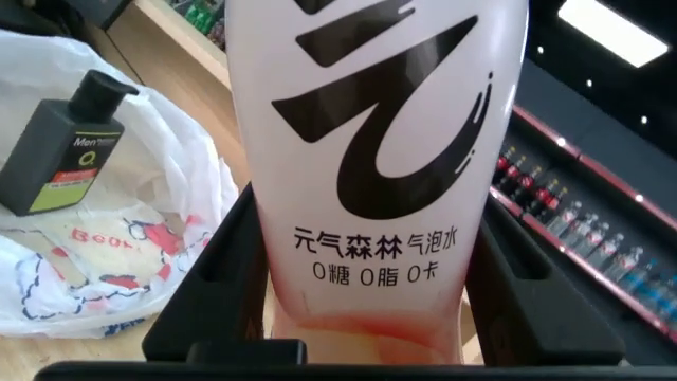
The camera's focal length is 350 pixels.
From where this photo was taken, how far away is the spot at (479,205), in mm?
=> 78 millimeters from the camera.
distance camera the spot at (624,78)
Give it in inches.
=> I'd say 84.6 inches.
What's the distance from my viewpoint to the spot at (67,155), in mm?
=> I'd estimate 287 millimeters.
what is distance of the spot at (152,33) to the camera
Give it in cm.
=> Approximately 64.3 centimeters.
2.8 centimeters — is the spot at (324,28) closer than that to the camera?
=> No
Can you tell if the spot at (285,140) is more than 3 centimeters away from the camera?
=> Yes
